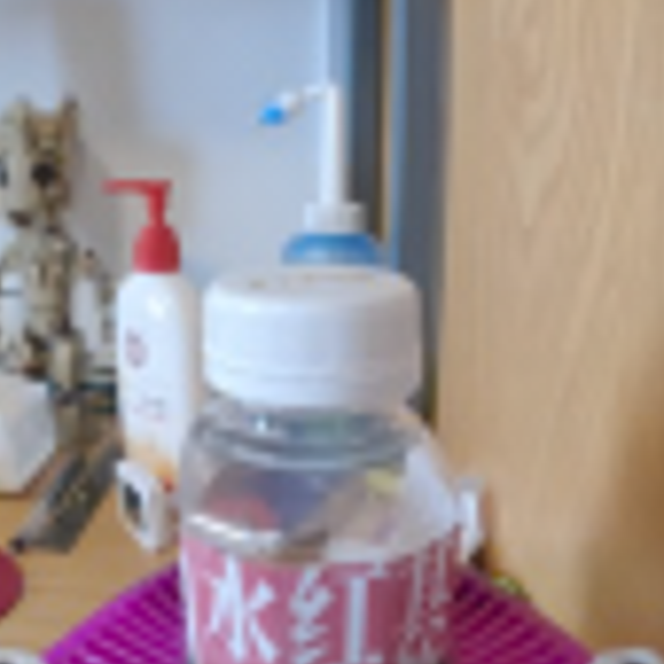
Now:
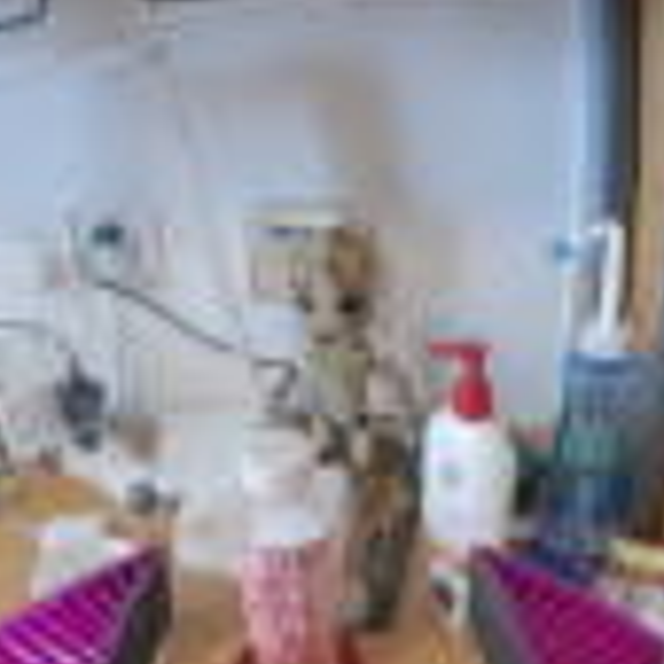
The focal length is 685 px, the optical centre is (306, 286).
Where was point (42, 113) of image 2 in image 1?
out of view
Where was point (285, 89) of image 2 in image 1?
[31, 12]
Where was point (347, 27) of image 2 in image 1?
out of view
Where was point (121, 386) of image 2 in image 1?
out of view
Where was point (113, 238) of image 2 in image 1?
out of view
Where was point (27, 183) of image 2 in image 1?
out of view
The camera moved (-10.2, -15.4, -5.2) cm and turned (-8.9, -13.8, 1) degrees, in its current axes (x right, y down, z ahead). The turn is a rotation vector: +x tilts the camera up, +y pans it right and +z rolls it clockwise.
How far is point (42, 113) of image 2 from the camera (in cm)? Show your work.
In image 1: out of view, so can't triangulate
Estimated depth ≈ 63.0 cm
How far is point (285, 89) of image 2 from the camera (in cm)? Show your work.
In image 1: (31, 12)
Lens distortion: too large to triangulate
Estimated depth ≈ 60.4 cm
